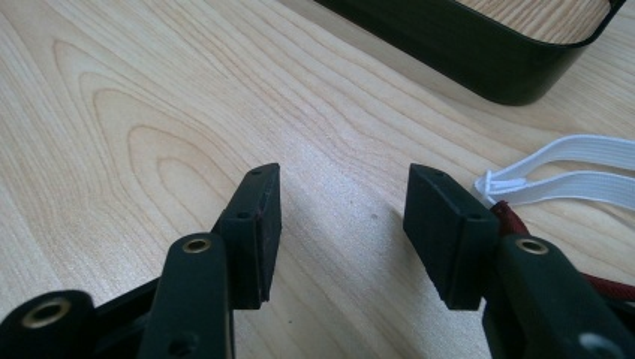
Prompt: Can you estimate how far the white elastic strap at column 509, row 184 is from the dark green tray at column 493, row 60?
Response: 48 millimeters

